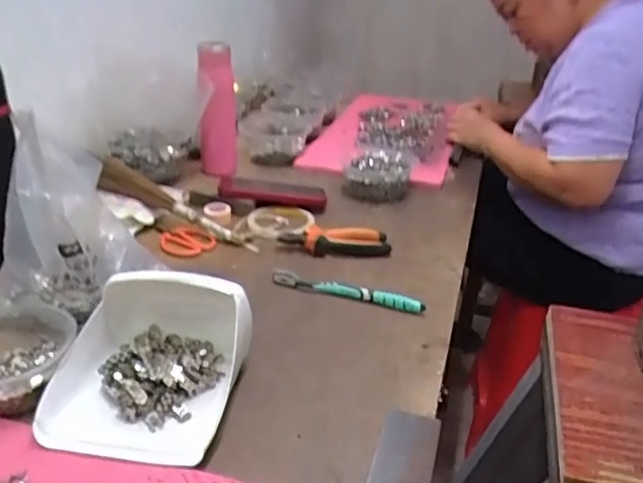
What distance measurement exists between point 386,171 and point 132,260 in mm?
469

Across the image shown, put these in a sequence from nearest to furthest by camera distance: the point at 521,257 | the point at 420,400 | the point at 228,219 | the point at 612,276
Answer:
the point at 420,400 → the point at 228,219 → the point at 612,276 → the point at 521,257

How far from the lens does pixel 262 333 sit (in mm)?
660

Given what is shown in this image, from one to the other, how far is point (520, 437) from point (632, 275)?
17.92 inches

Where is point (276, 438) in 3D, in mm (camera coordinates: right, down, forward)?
(-39, 169, 524)

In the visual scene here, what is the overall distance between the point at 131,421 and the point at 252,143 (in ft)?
2.371

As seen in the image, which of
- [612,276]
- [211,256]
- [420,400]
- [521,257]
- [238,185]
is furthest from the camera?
[521,257]

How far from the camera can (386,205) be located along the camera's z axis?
100.0 cm

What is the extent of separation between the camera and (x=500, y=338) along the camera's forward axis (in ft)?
4.681

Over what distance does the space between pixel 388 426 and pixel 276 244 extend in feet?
1.164

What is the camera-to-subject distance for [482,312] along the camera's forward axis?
1793 millimetres

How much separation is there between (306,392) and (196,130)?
576 mm

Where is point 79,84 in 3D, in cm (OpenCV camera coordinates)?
(-37.8, -24.4, 95.4)

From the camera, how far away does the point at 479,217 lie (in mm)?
1290

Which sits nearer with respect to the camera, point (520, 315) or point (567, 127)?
point (567, 127)

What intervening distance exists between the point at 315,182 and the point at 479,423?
709 mm

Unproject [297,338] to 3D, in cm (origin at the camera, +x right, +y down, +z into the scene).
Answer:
(-2.6, 10.5, 66.2)

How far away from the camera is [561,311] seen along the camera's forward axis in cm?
78.0

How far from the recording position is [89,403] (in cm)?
53.2

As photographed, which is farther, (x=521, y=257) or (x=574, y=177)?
(x=521, y=257)

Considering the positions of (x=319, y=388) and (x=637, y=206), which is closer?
(x=319, y=388)

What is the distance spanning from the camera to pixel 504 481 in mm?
915

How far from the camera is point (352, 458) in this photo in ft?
1.654
